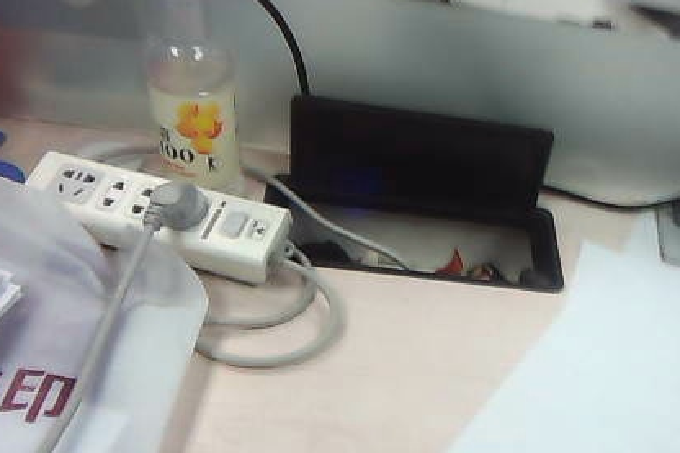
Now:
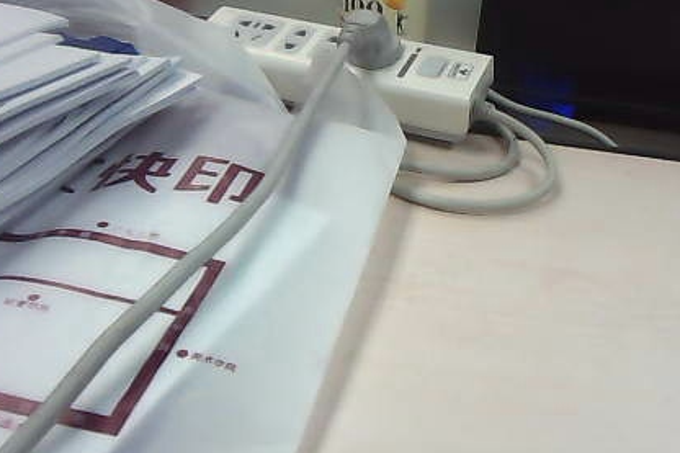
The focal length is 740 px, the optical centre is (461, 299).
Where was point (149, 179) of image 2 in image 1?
out of view
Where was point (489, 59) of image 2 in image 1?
[285, 213]
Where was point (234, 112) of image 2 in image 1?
[53, 304]
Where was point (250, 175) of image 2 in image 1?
[63, 384]
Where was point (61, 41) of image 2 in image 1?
out of view
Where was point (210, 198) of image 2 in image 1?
[27, 417]
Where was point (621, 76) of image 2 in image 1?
[419, 185]
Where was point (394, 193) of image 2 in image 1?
[198, 351]
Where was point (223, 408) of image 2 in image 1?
out of view
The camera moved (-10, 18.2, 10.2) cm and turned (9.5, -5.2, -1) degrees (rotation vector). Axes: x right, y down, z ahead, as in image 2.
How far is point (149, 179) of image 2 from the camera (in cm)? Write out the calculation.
Match in image 1: out of view, so can't triangulate
Depth ≈ 34.3 cm
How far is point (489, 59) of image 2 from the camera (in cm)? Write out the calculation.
Match in image 1: (285, 213)
Lens distortion: small
Without the rotation = (285, 213) rotated by (-9.5, 5.2, 1) degrees = (356, 334)
Shift in y = 334 - 59 = 275 px
Pixels from centre = 334 - 299 = 35 px
Depth = (focal length · move down - pixels from centre · move ahead) / shift = (740 · 18.2 - 35 · 10.2) / 275 = (13468 - 357) / 275 = 13111 / 275 = 47.7 cm
